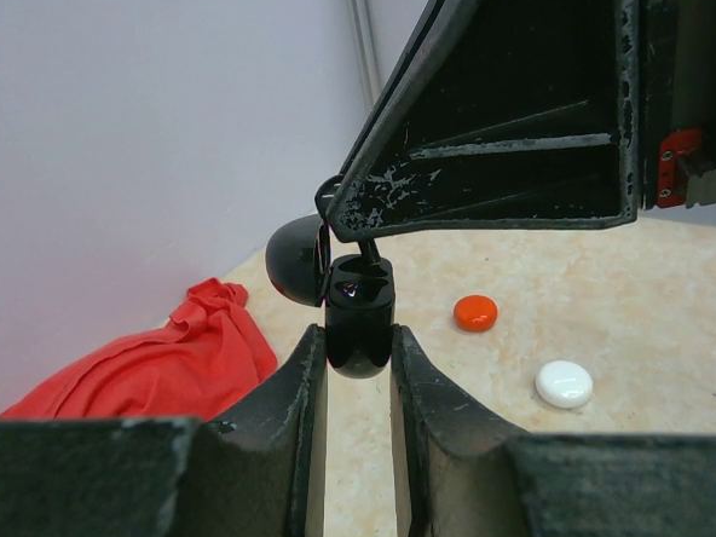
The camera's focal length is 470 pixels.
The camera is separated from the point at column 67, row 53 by 50 centimetres.
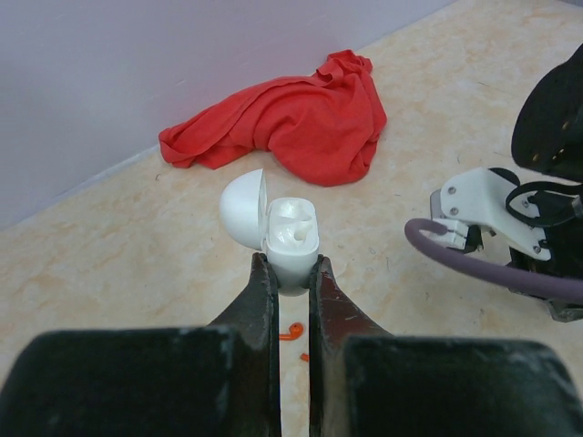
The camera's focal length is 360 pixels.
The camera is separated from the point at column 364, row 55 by 68 centimetres.
